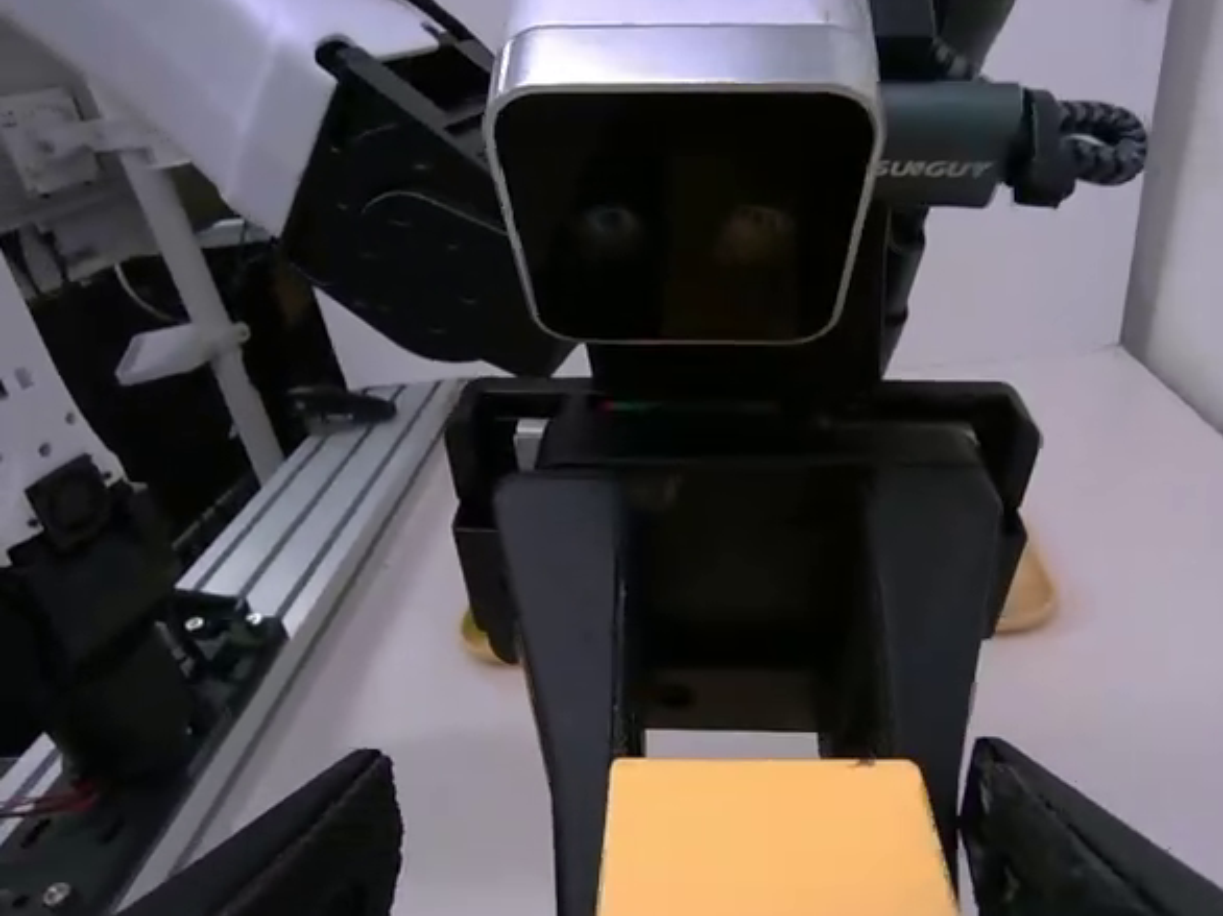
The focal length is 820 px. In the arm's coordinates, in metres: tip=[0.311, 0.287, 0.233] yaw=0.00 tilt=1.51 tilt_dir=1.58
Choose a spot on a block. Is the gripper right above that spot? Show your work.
Block: pixel (777, 869)
Spot straight below the gripper: below the picture
Error right in the picture ≈ 0.010 m
Error up in the picture ≈ -0.017 m, ignoring height (the point only appears above the landing spot because of the viewpoint)
Picture right, in the arm's axes = (cos(yaw), sin(yaw)) = (cos(0.00), sin(0.00)) = (1.000, 0.000)
Picture up, in the arm's axes = (-sin(yaw), cos(yaw)) = (0.000, 1.000)
Move = error right × picture right + error up × picture up = 0.010 × (1.000, 0.000) + (-0.017) × (0.000, 1.000) = (0.010, -0.017) m
Target = tip + move = (0.311, 0.287) + (0.010, -0.017) = (0.321, 0.270) m
Length of the move = √(0.010² + (-0.017)²) = 0.01972 m
Lined up (within 0.02 m)? 0.01972 < 0.02, so yes
